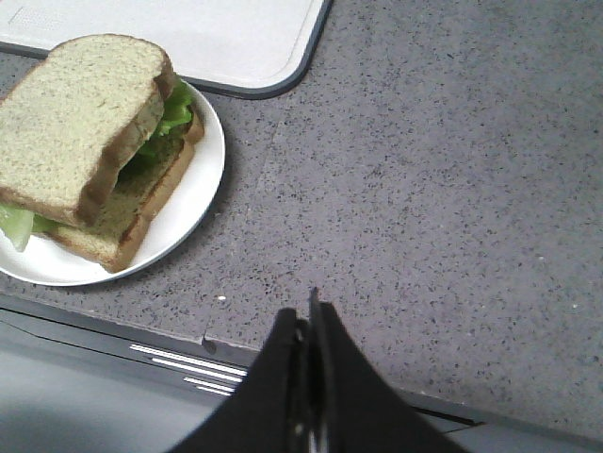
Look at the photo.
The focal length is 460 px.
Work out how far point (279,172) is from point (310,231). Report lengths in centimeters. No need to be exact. 5 cm
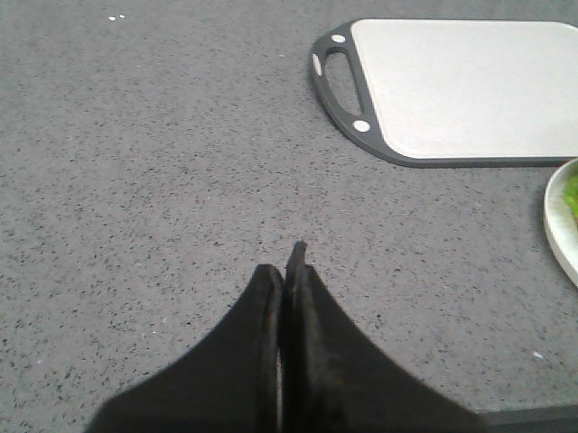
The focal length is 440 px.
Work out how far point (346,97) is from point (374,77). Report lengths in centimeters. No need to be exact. 4 cm
